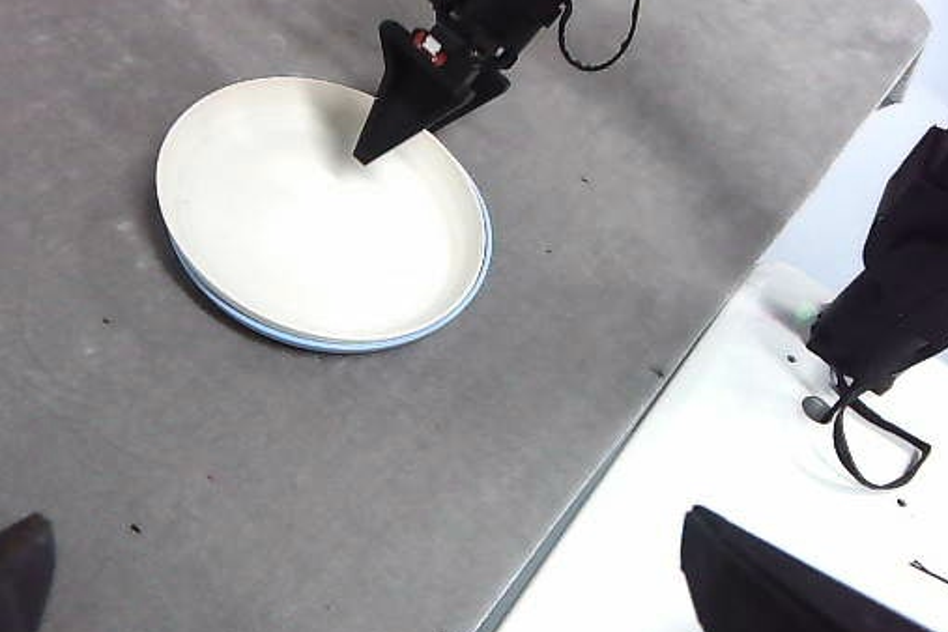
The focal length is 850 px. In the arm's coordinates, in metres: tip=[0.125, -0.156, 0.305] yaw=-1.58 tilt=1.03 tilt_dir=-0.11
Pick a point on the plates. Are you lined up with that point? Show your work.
Plates: at (300, 229)
Where the gripper would land, going straight down: below the picture
Gap right in the picture: about -0.004 m
Gap up in the picture: about 0.317 m
Picture right, in the arm's axes = (cos(yaw), sin(yaw)) = (cos(-1.58), sin(-1.58)) = (-0.009, -1.000)
Picture up, in the arm's axes = (-sin(yaw), cos(yaw)) = (1.000, -0.009)
Move = gap right * picture right + gap up * picture up = -0.004 * (-0.009, -1.000) + 0.317 * (1.000, -0.009) = (0.317, 0.001) m
Goal = tip + move = (0.125, -0.156) + (0.317, 0.001) = (0.442, -0.155) m
Distance to move = sqrt(0.317^2 + 0.001^2) = 0.317 m
Lined up (within 0.02 m)? 0.317 >= 0.02, so no
